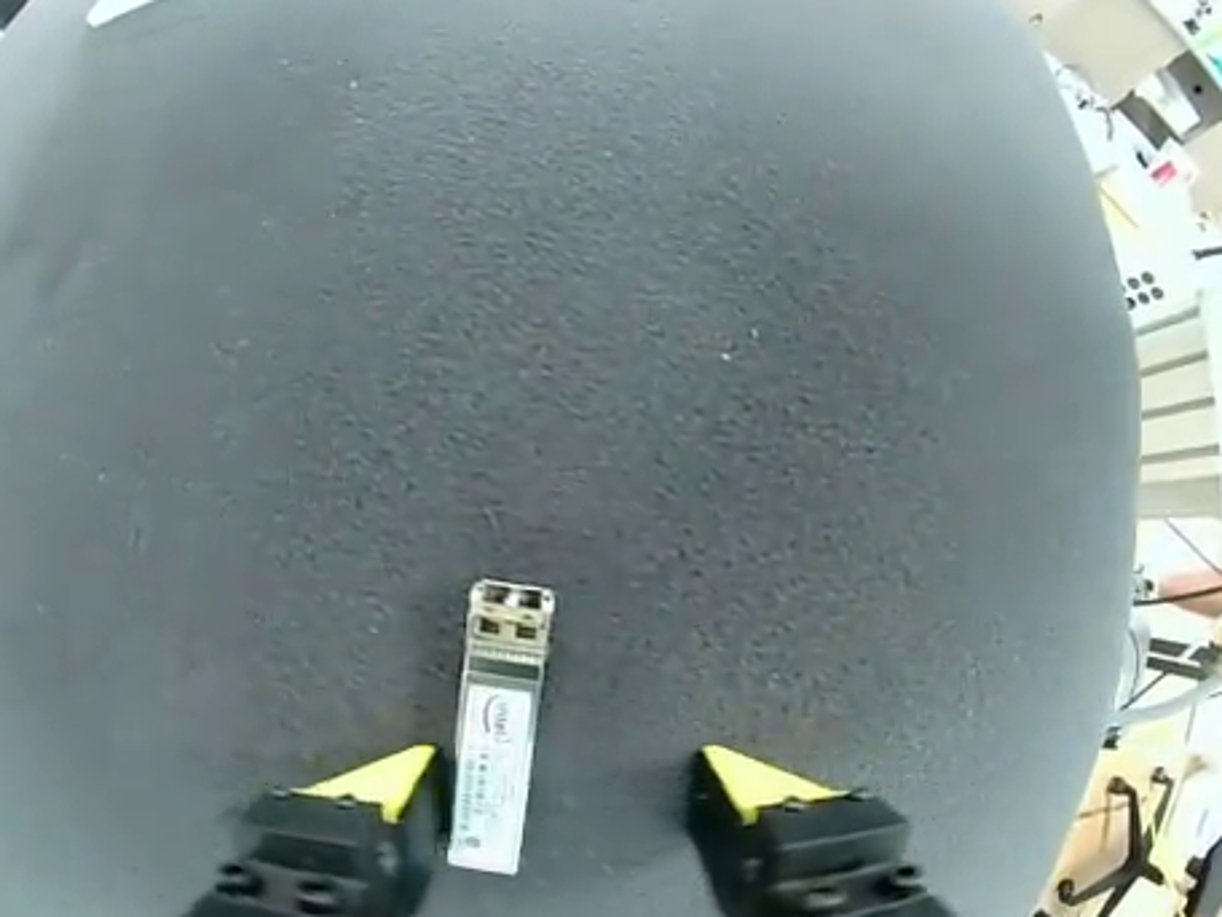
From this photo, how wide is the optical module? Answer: 1.4 centimetres
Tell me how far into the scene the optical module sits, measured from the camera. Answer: 9.2 centimetres
